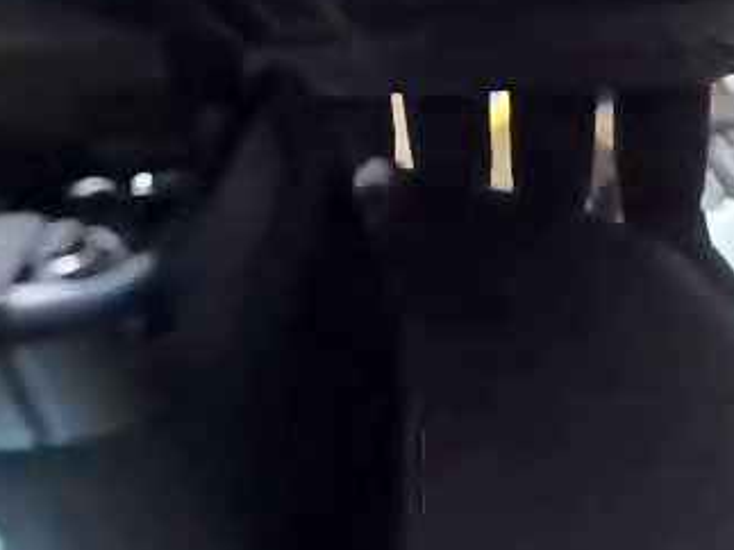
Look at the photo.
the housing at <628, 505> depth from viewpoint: 74 millimetres
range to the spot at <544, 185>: 113 millimetres
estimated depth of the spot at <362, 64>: 60 millimetres
